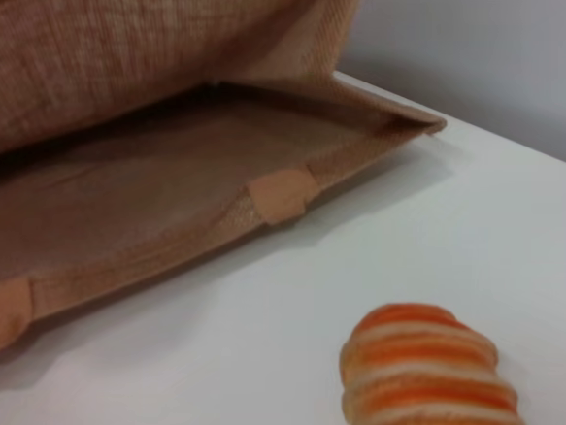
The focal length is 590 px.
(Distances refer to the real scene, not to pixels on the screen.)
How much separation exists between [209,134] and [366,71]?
189 mm

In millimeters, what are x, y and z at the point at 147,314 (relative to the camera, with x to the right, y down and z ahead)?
(-70, 53, 303)

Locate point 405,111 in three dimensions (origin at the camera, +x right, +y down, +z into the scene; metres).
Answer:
(0.074, -0.061, 0.353)

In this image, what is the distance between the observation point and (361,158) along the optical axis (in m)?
0.35

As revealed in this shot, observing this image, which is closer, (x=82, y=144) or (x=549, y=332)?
(x=549, y=332)

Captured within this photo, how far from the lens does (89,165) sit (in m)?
0.39

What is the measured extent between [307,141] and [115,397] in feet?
0.64

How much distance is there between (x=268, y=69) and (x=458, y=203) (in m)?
0.14

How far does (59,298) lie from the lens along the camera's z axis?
0.30 m

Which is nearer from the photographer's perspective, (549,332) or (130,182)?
(549,332)

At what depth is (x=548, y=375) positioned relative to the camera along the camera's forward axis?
0.25m

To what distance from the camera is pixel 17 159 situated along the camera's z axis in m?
0.41

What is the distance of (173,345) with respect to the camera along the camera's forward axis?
11.24 inches

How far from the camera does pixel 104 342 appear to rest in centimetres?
29.3

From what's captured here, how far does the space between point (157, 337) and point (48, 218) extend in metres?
0.11

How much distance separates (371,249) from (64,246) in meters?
0.17

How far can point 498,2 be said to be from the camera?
393 mm

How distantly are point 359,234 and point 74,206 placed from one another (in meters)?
0.17

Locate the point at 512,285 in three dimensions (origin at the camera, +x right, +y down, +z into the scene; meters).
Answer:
(0.112, 0.036, 0.289)

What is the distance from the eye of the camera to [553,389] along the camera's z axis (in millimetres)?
243

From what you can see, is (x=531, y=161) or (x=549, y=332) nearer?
(x=549, y=332)
